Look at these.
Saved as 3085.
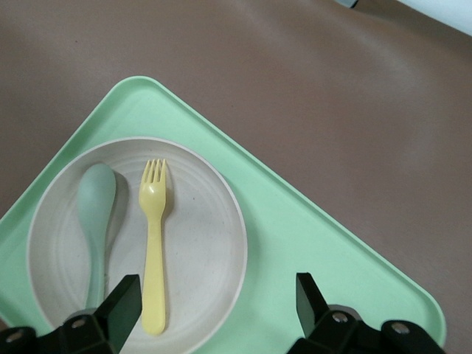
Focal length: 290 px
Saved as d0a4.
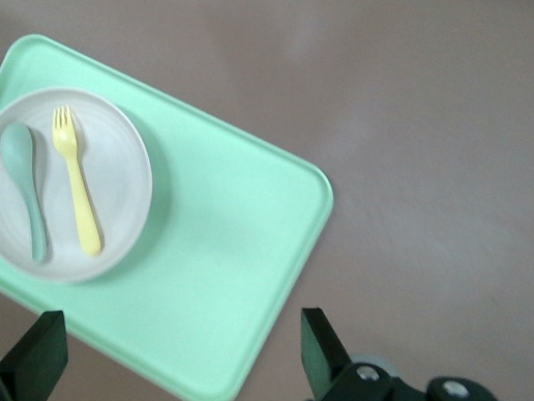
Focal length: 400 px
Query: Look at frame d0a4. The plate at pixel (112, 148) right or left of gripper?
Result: Left.
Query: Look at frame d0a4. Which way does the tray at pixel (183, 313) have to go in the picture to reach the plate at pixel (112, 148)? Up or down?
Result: Up.
